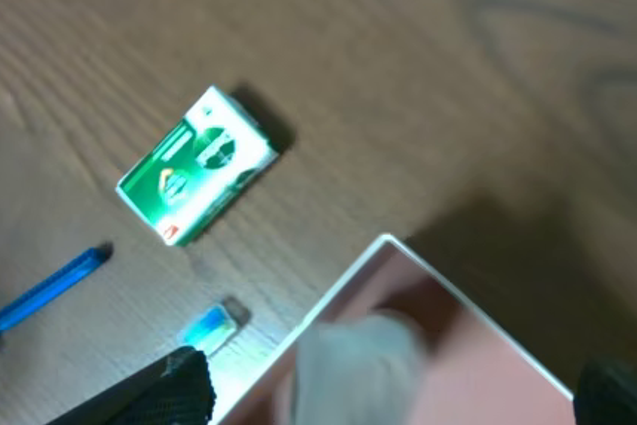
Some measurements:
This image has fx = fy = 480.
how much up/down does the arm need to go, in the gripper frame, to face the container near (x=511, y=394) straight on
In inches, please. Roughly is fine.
Estimate: 6 in down.

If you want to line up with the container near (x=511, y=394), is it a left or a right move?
Should be right.

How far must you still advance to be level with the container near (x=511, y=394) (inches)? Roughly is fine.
Something like 6 in.

